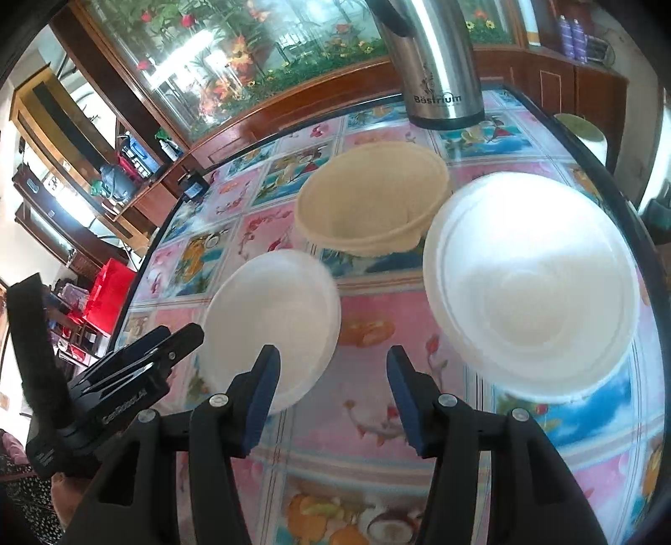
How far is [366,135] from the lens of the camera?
13.97 inches

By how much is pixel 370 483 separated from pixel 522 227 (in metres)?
0.211

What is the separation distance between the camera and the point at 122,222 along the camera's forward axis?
1.583 meters

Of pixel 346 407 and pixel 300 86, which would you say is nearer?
pixel 346 407

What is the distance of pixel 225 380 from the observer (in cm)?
17.5

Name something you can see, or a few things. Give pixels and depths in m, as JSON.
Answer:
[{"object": "white bowl", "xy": [533, 289], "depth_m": 0.151}]

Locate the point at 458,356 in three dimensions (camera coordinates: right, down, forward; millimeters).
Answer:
(85, 49, 156)

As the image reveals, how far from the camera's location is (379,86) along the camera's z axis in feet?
2.767

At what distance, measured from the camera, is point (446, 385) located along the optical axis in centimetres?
15.0

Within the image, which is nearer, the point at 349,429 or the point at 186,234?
the point at 349,429

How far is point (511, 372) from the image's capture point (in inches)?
3.77

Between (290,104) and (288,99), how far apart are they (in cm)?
2.5

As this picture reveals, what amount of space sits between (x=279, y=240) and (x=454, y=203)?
0.663 ft

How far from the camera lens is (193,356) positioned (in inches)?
10.19

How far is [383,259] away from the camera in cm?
22.3

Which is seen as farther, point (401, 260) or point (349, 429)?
point (401, 260)

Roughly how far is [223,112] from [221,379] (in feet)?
4.449

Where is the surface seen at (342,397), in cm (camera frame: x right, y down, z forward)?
(0.6, 8.2, 17.5)
